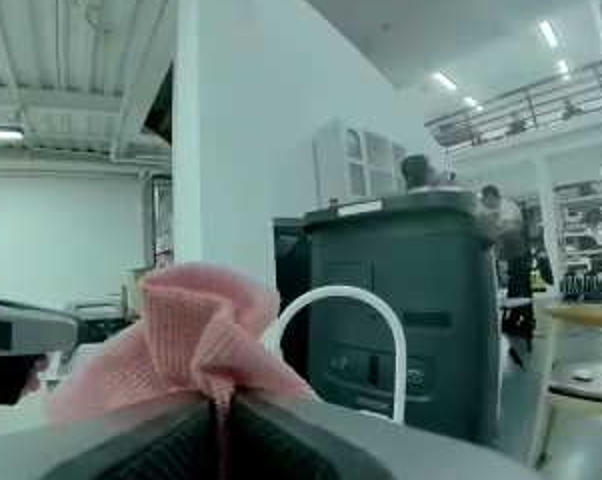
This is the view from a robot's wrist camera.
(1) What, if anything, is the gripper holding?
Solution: It is holding a pink textured cloth.
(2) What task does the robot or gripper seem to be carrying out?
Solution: Handling a cloth
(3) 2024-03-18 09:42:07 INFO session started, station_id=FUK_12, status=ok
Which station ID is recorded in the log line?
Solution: The station ID is FUK_12.
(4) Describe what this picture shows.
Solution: A gripper holds a pink cloth in a large indoor workspace, with a big dark bin-like container, a white curved tube and people in the background.
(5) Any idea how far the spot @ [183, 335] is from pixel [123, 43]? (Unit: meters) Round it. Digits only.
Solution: 2.7
